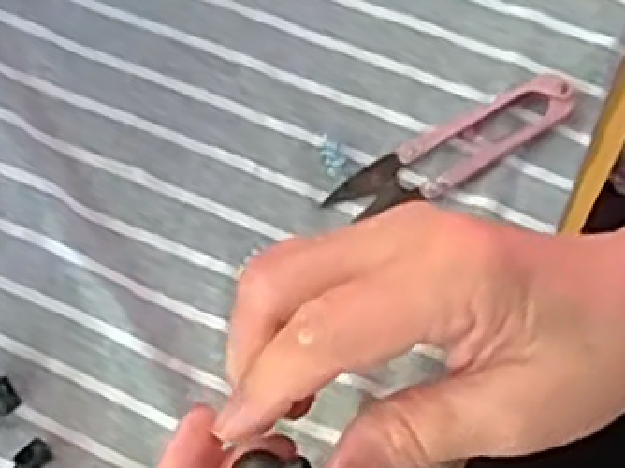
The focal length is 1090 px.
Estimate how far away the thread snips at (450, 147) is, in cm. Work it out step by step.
Opposite edges: (326, 208), (574, 84)
Actual size ≈ 10.4 cm
Size in the image = √((574 − 326)² + (208 − 84)²) = 277 px
Distance = focal length × actual size ÷ size in the image = 1090 × 10.4 ÷ 277 = 40.9 cm
